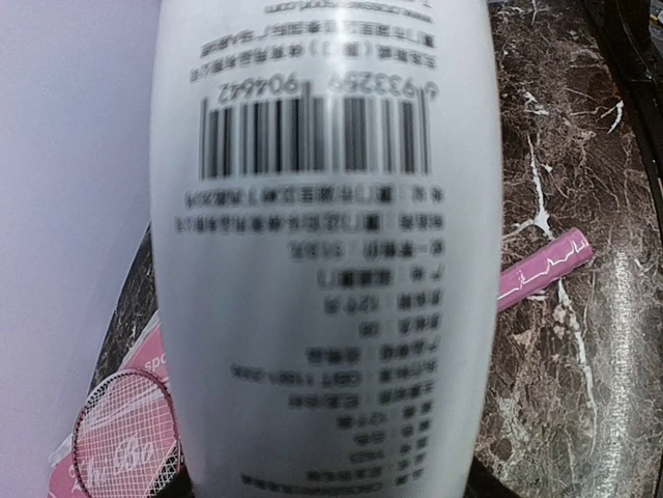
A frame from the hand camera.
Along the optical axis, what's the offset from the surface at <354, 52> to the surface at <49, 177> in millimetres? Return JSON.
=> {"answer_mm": 404}
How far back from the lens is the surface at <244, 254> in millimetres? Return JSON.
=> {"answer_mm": 46}
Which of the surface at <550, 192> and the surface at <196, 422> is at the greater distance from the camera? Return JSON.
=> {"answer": "surface at <550, 192>"}
